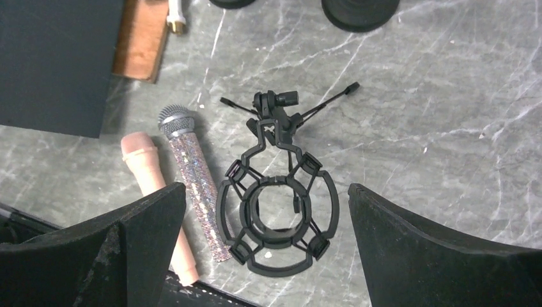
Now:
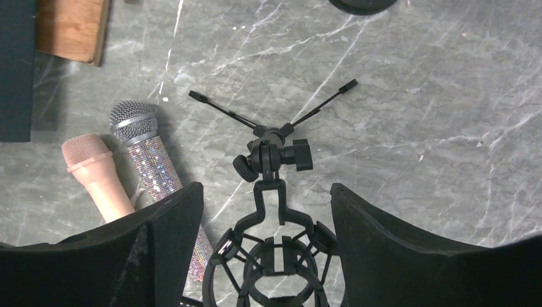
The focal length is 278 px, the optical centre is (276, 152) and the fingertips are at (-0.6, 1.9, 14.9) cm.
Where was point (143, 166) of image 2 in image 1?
[181, 157]
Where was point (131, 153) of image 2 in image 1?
[172, 146]
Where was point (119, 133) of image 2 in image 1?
[164, 128]
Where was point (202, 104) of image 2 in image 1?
[230, 108]
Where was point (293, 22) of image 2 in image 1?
[304, 42]
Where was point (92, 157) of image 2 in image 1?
[142, 148]
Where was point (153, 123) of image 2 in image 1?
[190, 122]
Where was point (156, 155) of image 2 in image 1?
[192, 146]
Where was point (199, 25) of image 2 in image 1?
[230, 49]
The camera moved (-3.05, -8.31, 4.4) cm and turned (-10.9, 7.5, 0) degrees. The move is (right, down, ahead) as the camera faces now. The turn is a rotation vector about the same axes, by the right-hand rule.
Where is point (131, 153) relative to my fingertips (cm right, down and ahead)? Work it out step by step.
Same point in image 1: (172, 146)
Lens distortion: small
Without the rotation = (172, 146) rotated by (10.9, -7.5, 0) degrees = (125, 90)
Shift in y = 90 - 153 = -63 px
Pixels from centre = 90 - 152 = -62 px
Depth = (focal length × move down - pixels from centre × move ahead) / shift = (278 × (-8.31) - (-62) × 4.4) / (-63) = (-2310.18 - (-272.8)) / (-63) = -2037.38 / (-63) = 32.3 cm
Right of the camera = (x - centre x) × depth / focal length = (131 - 276) × 32.3 / 278 = -16.8 cm
Down from the camera = (y - centre y) × depth / focal length = (153 - 152) × 32.3 / 278 = 0.1 cm
From the fingertips = (right, down, depth) - fingertips = (-16.8, 0.1, 32.3) - (-0.6, 1.9, 14.9) = (-16.2, -1.8, 17.4) cm
Between the fingers? no
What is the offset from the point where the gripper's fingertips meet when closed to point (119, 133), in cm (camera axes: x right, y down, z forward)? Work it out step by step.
Same point in image 1: (164, 128)
Lens distortion: small
Without the rotation = (164, 128) rotated by (10.9, -7.5, 0) degrees = (114, 70)
Shift in y = 70 - 133 = -63 px
Pixels from centre = 70 - 152 = -82 px
Depth = (focal length × move down - pixels from centre × move ahead) / shift = (278 × (-8.31) - (-82) × 4.4) / (-63) = (-2310.18 - (-360.8)) / (-63) = -1949.38 / (-63) = 30.9 cm
Right of the camera = (x - centre x) × depth / focal length = (119 - 276) × 30.9 / 278 = -17.5 cm
Down from the camera = (y - centre y) × depth / focal length = (133 - 152) × 30.9 / 278 = -2.1 cm
From the fingertips = (right, down, depth) - fingertips = (-17.5, -2.1, 30.9) - (-0.6, 1.9, 14.9) = (-16.9, -4.0, 16.0) cm
Between the fingers? no
